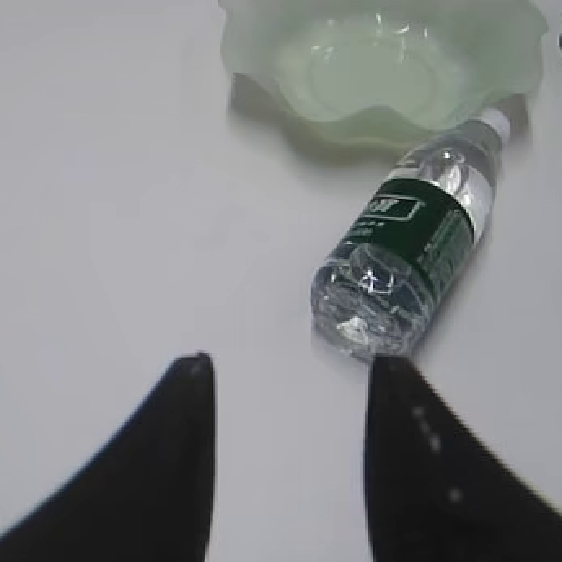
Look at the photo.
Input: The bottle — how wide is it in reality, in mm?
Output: 57 millimeters.
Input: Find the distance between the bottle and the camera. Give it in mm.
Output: 379 millimeters.
